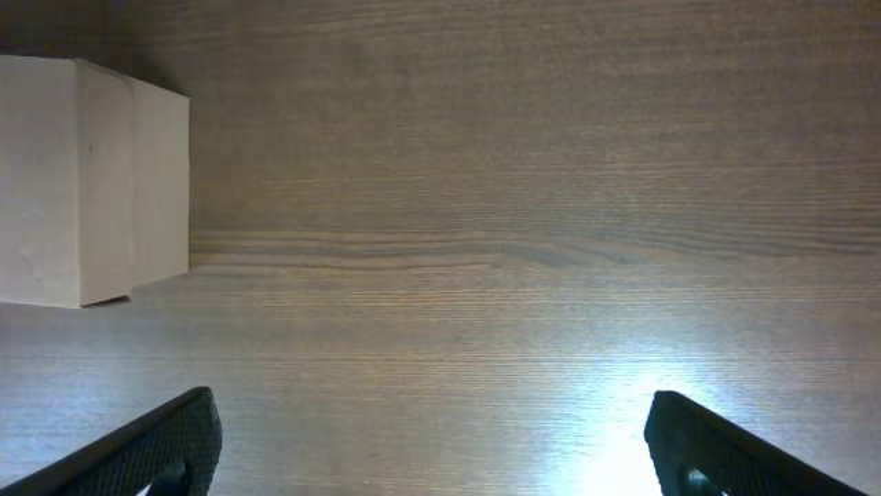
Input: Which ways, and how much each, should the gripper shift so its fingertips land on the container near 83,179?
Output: left 0.197 meters, then up 0.003 meters, then forward 0.166 meters
